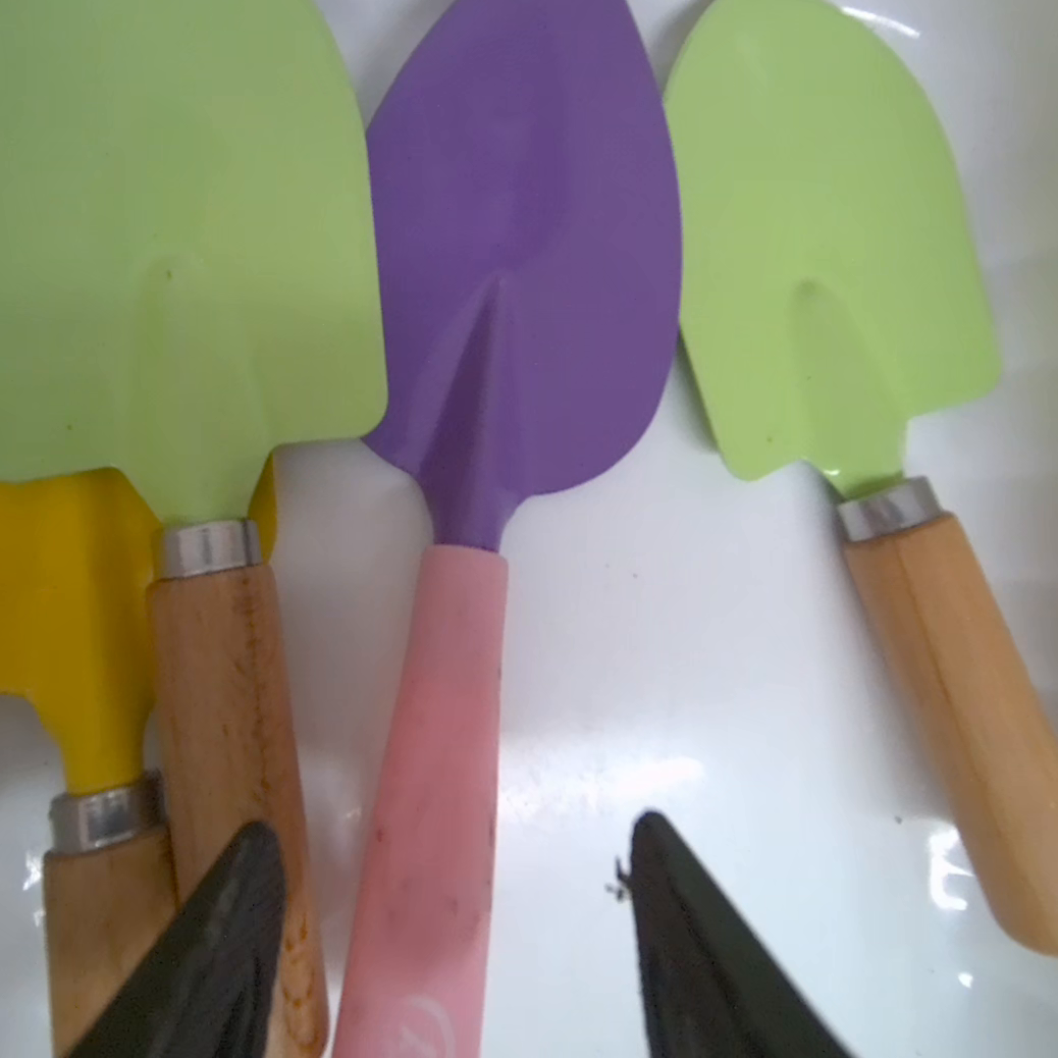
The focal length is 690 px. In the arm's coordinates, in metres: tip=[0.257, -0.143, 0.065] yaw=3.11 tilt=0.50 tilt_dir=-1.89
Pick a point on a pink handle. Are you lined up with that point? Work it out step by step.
Pink handle: at (445, 733)
Where the gripper would land: (437, 776)
Error right in the picture ~ 0.002 m
Error up in the picture ~ 0.005 m
Picture right, in the arm's axes = (cos(yaw), sin(yaw)) = (cos(3.11), sin(3.11)) = (-1.000, 0.032)
Picture up, in the arm's axes = (-sin(yaw), cos(yaw)) = (-0.032, -1.000)
Move = error right * picture right + error up * picture up = 0.002 * (-1.000, 0.032) + 0.005 * (-0.032, -1.000) = (-0.002, -0.005) m
Target = tip + move = (0.257, -0.143) + (-0.002, -0.005) = (0.255, -0.148) m
Distance to move = sqrt((-0.002)**2 + (-0.005)**2) = 0.005 m
Lined up (within 0.02 m)? 0.005 < 0.02, so yes
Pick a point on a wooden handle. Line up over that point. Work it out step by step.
Wooden handle: at (233, 712)
Where the gripper would land: (437, 776)
Error right in the picture ~ -0.034 m
Error up in the picture ~ 0.011 m
Picture right, in the arm's axes = (cos(yaw), sin(yaw)) = (cos(3.11), sin(3.11)) = (-1.000, 0.032)
Picture up, in the arm's axes = (-sin(yaw), cos(yaw)) = (-0.032, -1.000)
Move = error right * picture right + error up * picture up = -0.034 * (-1.000, 0.032) + 0.011 * (-0.032, -1.000) = (0.034, -0.012) m
Target = tip + move = (0.257, -0.143) + (0.034, -0.012) = (0.291, -0.155) m
Distance to move = sqrt(0.034**2 + (-0.012)**2) = 0.036 m
Lined up before moving (within 0.02 m)? 0.036 >= 0.02, so no
